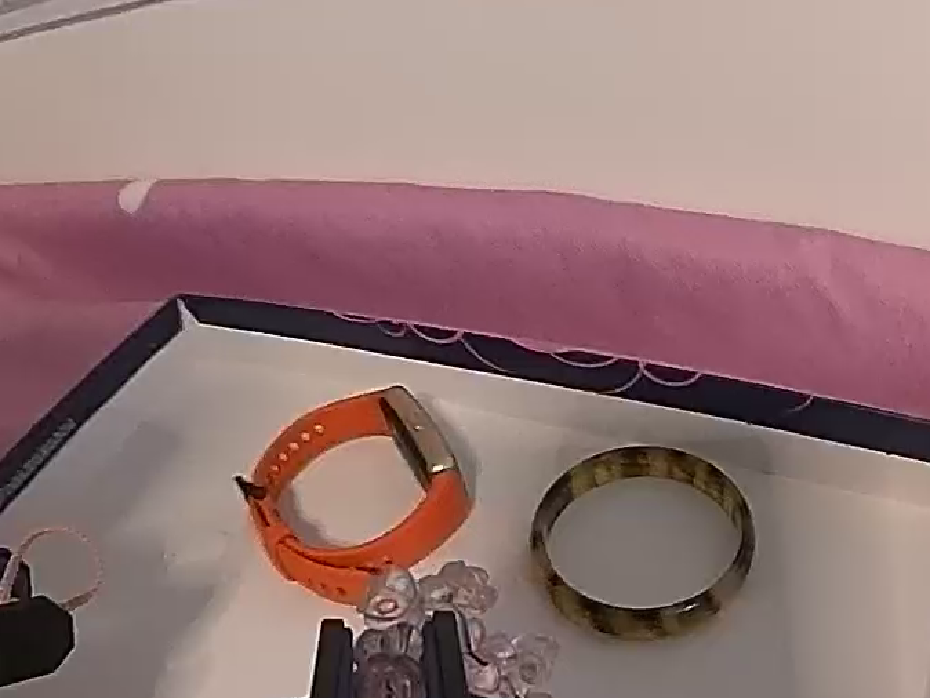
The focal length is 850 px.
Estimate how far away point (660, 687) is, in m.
0.192
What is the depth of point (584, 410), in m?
0.251
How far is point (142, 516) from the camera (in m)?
0.280
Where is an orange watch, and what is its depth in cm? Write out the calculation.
Position in the image: (341, 575)
Opposite edges: (267, 552), (442, 435)
Apparent size = sqrt((442 - 267)^2 + (552 - 435)^2) = 211 px
Real size: about 5.9 cm
Depth = focal length * real size / apparent size = 850 * 5.9 / 211 = 23.8 cm
